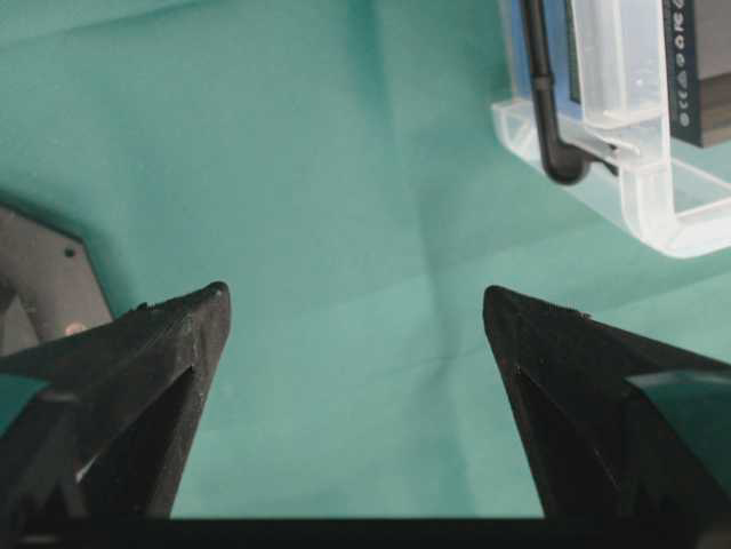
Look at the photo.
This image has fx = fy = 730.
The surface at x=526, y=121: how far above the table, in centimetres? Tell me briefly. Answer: It's 4.5 centimeters up.
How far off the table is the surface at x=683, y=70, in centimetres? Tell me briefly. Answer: Its height is 10.8 centimeters.
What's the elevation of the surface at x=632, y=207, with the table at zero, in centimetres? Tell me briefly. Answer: It's 15.9 centimeters up.
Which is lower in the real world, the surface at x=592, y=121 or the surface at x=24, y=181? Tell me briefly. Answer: It's the surface at x=24, y=181.
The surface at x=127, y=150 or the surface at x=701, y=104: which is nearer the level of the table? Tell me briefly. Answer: The surface at x=127, y=150 is lower.
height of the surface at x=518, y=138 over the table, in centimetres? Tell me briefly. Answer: It's 3.2 centimeters up.
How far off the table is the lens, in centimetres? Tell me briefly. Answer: The camera is at 39.3 centimeters.
